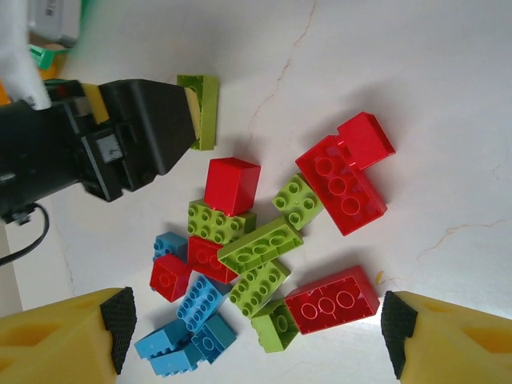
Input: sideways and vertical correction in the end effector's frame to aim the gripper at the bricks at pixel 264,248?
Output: You'd move 0.005 meters right and 0.085 meters down.
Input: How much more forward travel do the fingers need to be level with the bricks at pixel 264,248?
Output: Looks like 0.141 meters.
